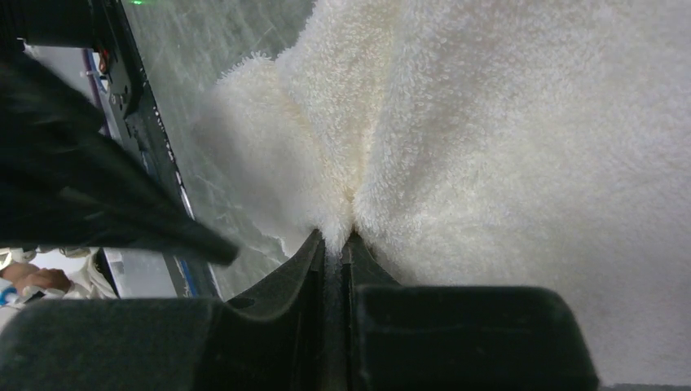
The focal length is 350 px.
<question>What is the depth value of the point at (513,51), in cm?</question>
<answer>8.8 centimetres</answer>
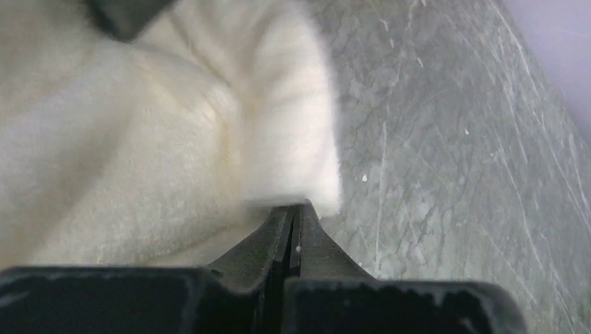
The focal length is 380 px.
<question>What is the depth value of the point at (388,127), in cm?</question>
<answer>24.1 centimetres</answer>
